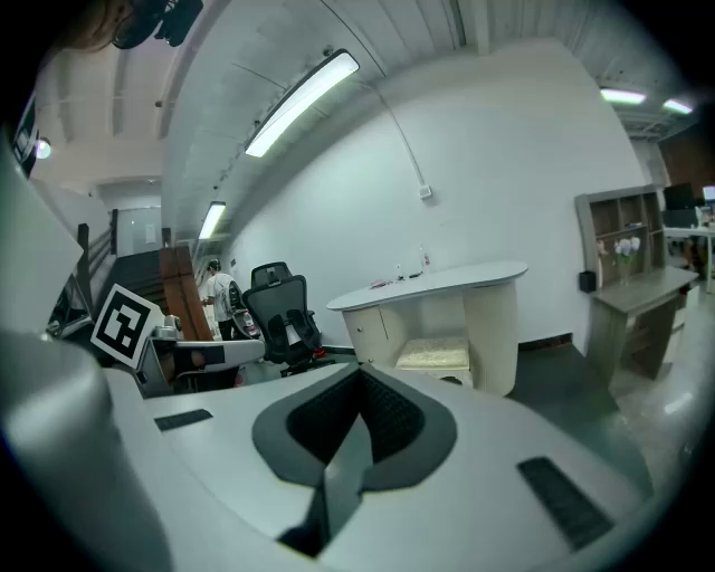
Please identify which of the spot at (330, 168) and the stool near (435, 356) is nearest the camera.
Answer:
Pretty sure it's the stool near (435, 356).
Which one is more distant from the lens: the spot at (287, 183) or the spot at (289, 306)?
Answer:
I'd go with the spot at (287, 183).
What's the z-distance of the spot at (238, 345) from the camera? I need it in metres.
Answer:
0.15 m, roughly.
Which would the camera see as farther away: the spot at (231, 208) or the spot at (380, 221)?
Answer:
The spot at (231, 208) lies farther out.
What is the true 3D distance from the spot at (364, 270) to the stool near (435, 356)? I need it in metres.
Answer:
approx 0.91 m
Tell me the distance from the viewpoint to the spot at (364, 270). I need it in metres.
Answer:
1.44 m from the camera.
